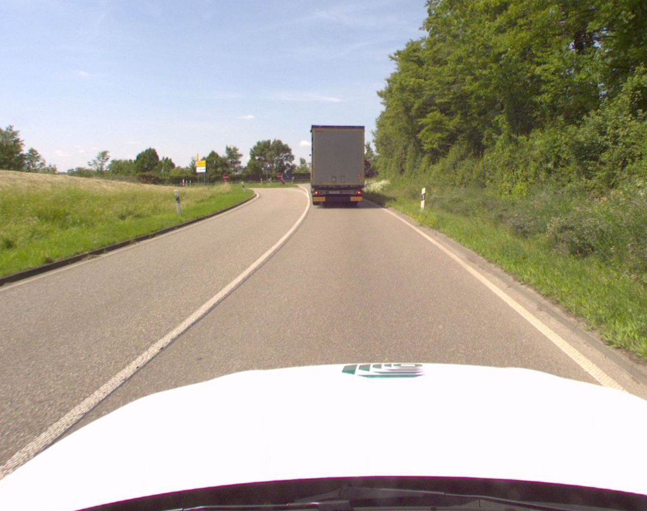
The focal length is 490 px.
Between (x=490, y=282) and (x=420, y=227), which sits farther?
(x=420, y=227)

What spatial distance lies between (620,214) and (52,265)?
9881 mm

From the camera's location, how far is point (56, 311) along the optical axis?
6502 millimetres

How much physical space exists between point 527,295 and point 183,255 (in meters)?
6.96

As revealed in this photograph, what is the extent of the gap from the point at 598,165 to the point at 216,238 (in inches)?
372

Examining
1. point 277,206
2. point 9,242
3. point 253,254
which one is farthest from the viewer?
point 277,206

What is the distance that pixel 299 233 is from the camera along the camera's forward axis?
1374cm

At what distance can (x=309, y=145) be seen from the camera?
2294 centimetres

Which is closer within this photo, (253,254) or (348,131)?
(253,254)

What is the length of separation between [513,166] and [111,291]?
46.6ft

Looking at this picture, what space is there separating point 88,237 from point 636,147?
1233 centimetres

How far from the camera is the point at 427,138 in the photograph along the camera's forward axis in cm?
3322

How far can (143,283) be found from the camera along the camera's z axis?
7.91 meters

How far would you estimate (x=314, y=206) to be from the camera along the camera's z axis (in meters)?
25.9

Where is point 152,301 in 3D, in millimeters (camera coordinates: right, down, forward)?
(-2097, 520, 6671)

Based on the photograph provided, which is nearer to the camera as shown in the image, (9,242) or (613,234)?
(613,234)

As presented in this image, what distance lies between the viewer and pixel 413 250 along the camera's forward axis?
10161 millimetres

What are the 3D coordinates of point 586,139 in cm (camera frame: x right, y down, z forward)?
(638, -271, 1105)

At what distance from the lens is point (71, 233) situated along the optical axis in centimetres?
1323

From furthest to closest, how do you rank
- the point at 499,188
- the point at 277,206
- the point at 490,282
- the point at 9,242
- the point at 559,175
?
the point at 277,206, the point at 499,188, the point at 559,175, the point at 9,242, the point at 490,282

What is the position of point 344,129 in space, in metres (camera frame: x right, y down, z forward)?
(1.10, -5.86, 22.65)

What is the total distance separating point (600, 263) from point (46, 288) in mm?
8217

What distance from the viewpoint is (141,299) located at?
6.80m
